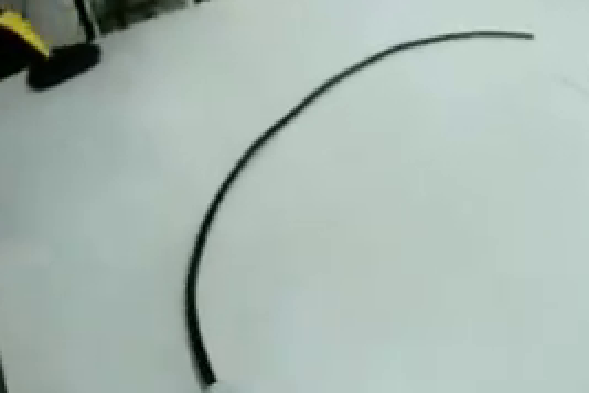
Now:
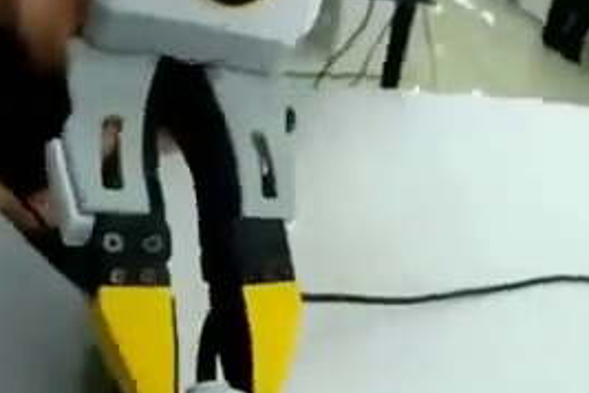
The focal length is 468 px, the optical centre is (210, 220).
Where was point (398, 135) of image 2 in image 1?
[206, 34]
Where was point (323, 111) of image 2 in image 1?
[127, 41]
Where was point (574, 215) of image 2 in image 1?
[385, 26]
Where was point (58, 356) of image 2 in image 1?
out of view
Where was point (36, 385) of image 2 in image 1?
out of view
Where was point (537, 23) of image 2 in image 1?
out of view
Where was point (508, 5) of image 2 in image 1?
out of view
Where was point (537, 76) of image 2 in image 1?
out of view
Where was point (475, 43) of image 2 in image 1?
out of view
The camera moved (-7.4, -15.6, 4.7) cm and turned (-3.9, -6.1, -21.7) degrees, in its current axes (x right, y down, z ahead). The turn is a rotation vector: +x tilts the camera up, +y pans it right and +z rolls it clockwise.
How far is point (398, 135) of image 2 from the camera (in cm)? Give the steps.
In image 1: (206, 34)
Lens distortion: too large to triangulate
Depth ~ 49.4 cm
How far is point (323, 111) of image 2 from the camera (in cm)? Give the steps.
In image 1: (127, 41)
Lens distortion: too large to triangulate
Depth ~ 52.2 cm
